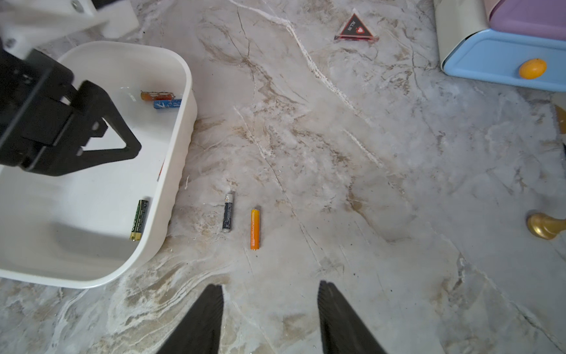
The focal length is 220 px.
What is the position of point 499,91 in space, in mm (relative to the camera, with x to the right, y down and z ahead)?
(325, -120, 346)

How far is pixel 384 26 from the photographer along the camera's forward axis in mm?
370

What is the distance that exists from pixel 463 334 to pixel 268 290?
213 mm

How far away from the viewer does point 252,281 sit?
249 mm

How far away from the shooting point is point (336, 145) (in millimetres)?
303

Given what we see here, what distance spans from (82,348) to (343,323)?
0.967ft

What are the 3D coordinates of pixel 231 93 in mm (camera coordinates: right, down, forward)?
(-77, -115, 315)

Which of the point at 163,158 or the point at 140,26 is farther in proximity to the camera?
the point at 140,26

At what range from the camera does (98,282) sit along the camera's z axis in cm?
17.9

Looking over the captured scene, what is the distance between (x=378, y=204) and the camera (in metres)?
0.28

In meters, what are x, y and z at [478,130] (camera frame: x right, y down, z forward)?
(0.275, -0.062, 0.325)

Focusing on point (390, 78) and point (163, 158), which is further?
point (390, 78)

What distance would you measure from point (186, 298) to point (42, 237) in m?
0.18

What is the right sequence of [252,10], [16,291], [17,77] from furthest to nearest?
[252,10] → [16,291] → [17,77]

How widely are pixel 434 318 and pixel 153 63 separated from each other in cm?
43.5

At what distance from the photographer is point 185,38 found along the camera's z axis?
1.105 ft

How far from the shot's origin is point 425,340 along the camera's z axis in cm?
24.7

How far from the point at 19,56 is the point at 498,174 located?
0.49m

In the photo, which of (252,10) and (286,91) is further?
(252,10)

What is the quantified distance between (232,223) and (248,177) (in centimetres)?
5.7

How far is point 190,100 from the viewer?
248 mm

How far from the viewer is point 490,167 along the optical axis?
1.017 ft

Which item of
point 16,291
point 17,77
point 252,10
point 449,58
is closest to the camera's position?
point 17,77
